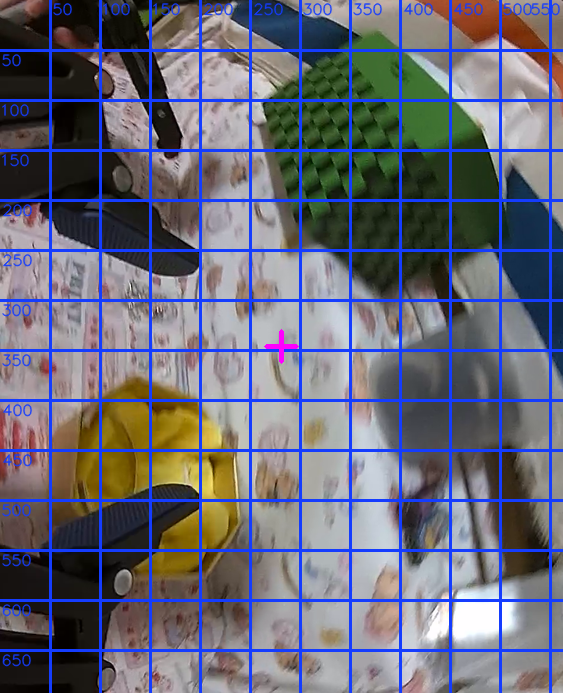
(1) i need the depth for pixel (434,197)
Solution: Around 20.8 cm.
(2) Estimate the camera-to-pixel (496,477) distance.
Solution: Around 25.1 cm.
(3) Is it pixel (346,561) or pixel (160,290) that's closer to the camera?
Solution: Pixel (346,561).
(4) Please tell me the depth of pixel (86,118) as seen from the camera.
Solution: Around 6.7 cm.
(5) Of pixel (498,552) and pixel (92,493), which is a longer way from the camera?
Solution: Pixel (498,552).
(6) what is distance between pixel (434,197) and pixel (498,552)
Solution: Around 27.2 cm.
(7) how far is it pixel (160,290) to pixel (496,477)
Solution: Around 33.0 cm.
